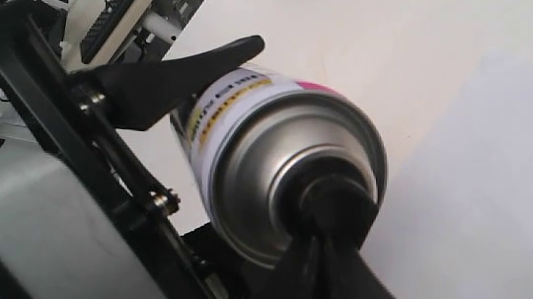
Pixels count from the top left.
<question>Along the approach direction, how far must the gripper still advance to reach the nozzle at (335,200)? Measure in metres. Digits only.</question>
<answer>0.016</answer>
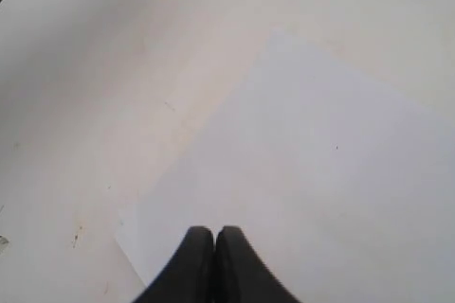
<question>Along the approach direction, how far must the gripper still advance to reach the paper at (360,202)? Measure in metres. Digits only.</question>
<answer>0.177</answer>
